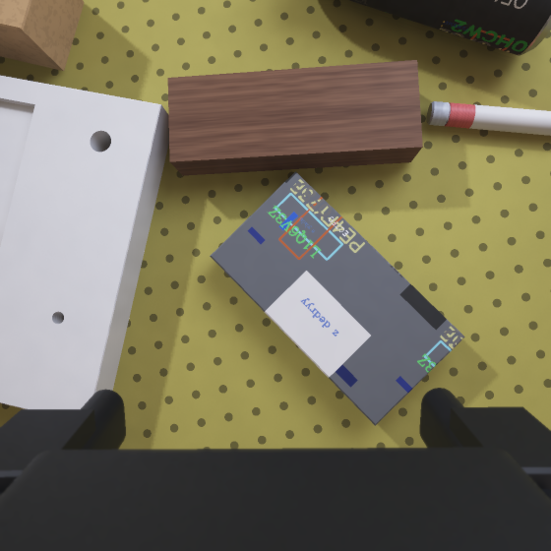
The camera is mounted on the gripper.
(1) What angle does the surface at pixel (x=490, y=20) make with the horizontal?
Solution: 73°
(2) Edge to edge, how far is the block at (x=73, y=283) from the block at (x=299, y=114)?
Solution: 0.2 inches
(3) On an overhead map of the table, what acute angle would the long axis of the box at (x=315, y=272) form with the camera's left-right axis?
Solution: 45°
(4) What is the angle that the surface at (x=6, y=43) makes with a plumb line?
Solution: 0°
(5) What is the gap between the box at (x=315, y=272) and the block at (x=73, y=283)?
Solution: 1.7 inches
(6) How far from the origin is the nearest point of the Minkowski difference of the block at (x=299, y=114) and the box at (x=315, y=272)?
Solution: 0.3 inches
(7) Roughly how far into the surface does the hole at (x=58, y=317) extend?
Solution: 0.4 inches
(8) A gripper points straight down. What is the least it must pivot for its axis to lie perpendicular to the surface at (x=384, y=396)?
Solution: 0°
